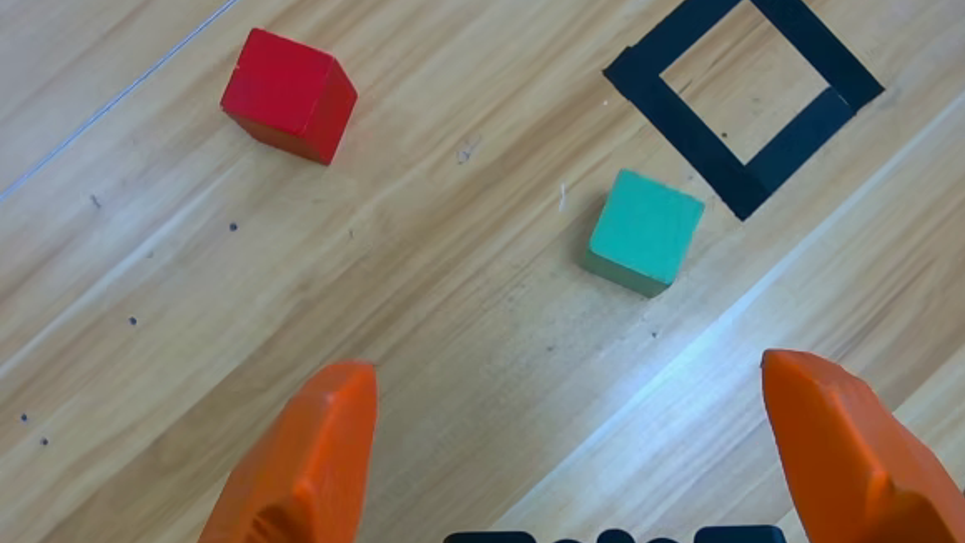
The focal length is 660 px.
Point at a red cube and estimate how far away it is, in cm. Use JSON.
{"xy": [290, 95], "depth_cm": 28.4}
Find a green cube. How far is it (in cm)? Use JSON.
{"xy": [644, 230], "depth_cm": 28.2}
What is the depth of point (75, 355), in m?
0.317
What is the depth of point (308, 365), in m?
0.317
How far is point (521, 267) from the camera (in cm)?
32.1
